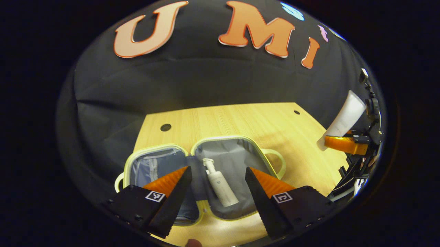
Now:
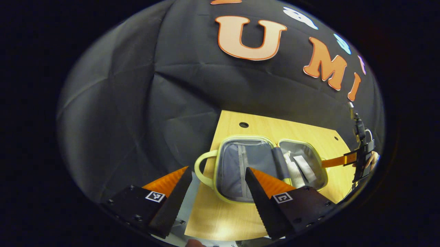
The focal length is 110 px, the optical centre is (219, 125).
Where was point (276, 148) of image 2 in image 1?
[187, 157]
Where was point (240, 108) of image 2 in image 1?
[162, 107]
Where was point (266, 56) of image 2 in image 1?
[160, 42]
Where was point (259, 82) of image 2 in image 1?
[164, 74]
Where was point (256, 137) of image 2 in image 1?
[166, 146]
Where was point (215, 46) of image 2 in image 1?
[112, 55]
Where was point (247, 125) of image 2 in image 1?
[170, 127]
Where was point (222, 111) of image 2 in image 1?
[147, 116]
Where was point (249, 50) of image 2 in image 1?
[141, 45]
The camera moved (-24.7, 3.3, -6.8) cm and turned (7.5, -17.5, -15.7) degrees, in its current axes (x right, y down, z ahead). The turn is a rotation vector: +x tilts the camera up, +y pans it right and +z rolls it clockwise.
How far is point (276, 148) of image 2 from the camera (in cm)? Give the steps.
In image 1: (187, 157)
Lens distortion: too large to triangulate
Depth ≈ 37.3 cm
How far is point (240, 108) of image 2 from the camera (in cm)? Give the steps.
In image 1: (162, 107)
Lens distortion: too large to triangulate
Depth ≈ 67.0 cm
